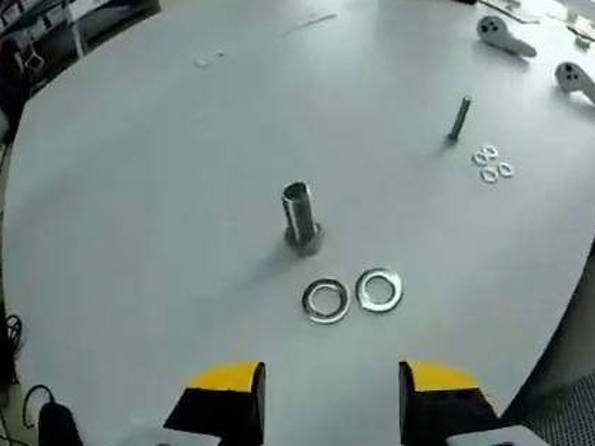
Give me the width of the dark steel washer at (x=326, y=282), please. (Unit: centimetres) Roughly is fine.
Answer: Edge to edge, the dark steel washer at (x=326, y=282) spans 3 cm.
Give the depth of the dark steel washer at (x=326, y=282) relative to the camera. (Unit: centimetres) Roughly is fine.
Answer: The distance from the camera to the dark steel washer at (x=326, y=282) is 23 cm.
